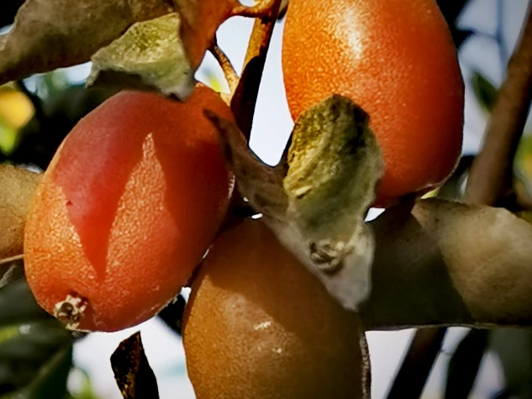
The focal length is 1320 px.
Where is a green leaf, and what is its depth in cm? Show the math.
Location: (318, 192)
Opposite edges: (296, 123), (356, 307)
Size in the image = sqrt((356 - 296)^2 + (307 - 123)^2) = 194 px
Physical size: about 1.4 cm
Distance from the camera = focal length * physical size / size in the image = 1320 * 1.4 / 194 = 9.5 cm
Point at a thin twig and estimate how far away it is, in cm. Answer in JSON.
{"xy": [225, 67], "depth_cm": 12.0}
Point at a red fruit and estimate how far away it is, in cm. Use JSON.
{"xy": [378, 60], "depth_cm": 10.9}
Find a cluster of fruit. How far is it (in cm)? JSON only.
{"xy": [247, 277], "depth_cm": 10.8}
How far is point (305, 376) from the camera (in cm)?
10.6
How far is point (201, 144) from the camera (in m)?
0.108
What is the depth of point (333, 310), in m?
0.107
